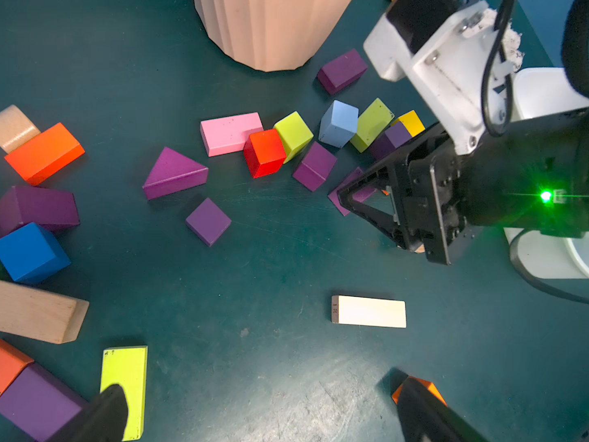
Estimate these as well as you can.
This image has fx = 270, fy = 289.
Question: In a per-half count of items, which half's total, right or left, does the purple brick near column 38, row 404 add to?
Answer: left

Question: If a printed copy of the photo were rotated by 180 degrees once, where would the cube near column 30, row 253 be, left or right?
Answer: right

Question: Suppose the cube near column 30, row 253 gets flicked horizontally so it leaves the picture as soon as possible. Does it go left or right?
Answer: left

